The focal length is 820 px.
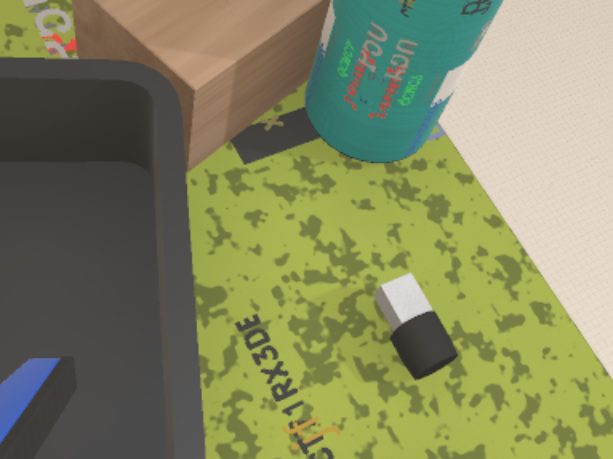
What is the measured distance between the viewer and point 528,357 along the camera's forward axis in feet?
0.963

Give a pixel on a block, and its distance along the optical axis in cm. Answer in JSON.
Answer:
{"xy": [207, 16], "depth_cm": 27.5}

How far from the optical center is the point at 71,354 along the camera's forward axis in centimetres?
26.2

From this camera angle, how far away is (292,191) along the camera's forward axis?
12.16 inches

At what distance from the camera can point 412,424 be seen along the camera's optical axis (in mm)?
274

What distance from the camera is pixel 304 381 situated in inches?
10.81

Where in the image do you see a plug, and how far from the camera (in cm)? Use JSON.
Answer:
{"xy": [415, 327], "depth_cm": 27.1}

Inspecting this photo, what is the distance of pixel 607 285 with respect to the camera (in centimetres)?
107.8

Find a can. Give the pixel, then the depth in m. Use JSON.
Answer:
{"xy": [418, 0], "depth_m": 0.241}

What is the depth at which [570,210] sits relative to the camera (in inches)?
44.31

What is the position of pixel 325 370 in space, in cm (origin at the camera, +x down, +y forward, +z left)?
(4.8, 27.8, -0.7)

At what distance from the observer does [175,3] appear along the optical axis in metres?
0.275
